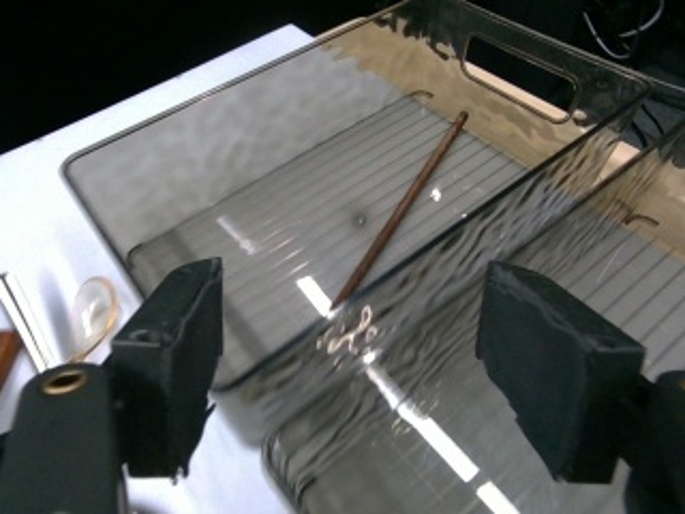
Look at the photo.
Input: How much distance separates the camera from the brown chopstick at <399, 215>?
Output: Seen from the camera, the brown chopstick at <399, 215> lies at a depth of 28.6 cm.
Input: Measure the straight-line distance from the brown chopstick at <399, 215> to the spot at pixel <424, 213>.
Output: The actual distance between the brown chopstick at <399, 215> and the spot at pixel <424, 213> is close to 1.7 cm.
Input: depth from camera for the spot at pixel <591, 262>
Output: The camera sees the spot at pixel <591, 262> at a depth of 26.7 cm.
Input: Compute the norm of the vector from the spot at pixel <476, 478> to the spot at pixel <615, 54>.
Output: The actual distance between the spot at pixel <476, 478> and the spot at pixel <615, 54> is close to 138.8 cm.
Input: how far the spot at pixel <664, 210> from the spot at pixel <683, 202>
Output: Measured point to point, the spot at pixel <664, 210> and the spot at pixel <683, 202> are 1.0 cm apart.
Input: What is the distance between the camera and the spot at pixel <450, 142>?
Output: The spot at pixel <450, 142> sits 32.3 cm from the camera.
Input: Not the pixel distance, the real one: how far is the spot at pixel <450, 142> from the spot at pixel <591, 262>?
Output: distance from the spot at pixel <450, 142> to the spot at pixel <591, 262> is roughly 11.7 cm
